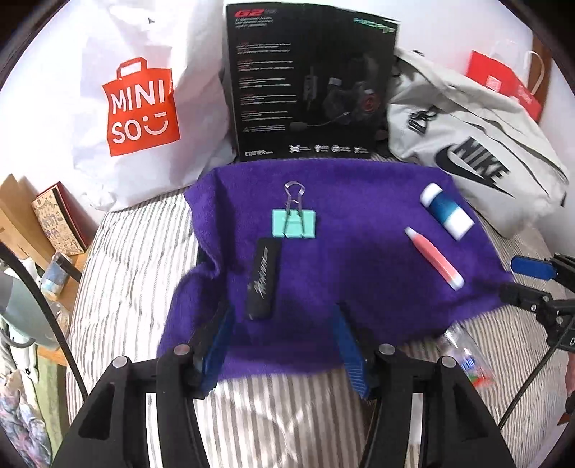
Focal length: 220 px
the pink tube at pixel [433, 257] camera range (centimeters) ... 19.8
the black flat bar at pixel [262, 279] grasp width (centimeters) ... 2.3
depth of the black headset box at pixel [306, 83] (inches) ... 8.4
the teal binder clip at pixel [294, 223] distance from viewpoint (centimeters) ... 21.7
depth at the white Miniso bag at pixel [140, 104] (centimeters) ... 14.2
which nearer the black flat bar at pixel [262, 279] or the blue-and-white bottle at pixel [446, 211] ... black flat bar
